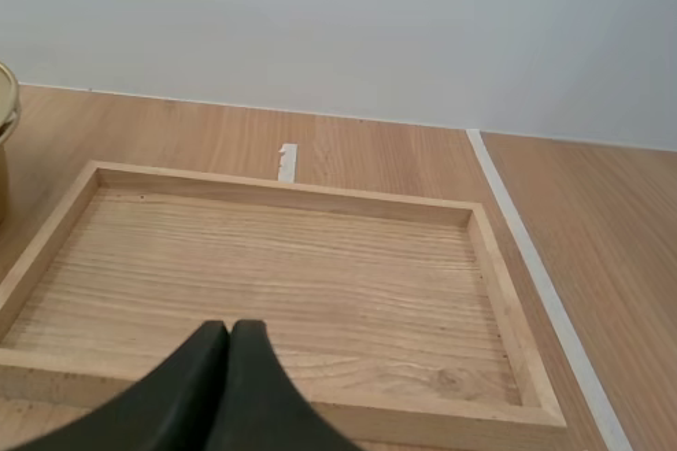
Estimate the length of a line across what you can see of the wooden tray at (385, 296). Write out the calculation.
Actual size ~ 26.1 cm
Edges: (7, 275), (530, 333)
Size in pixels = sqrt((530 - 7)**2 + (333 - 275)**2) = 526 px
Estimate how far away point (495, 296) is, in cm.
29.4
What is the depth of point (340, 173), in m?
0.410
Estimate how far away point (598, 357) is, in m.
0.284
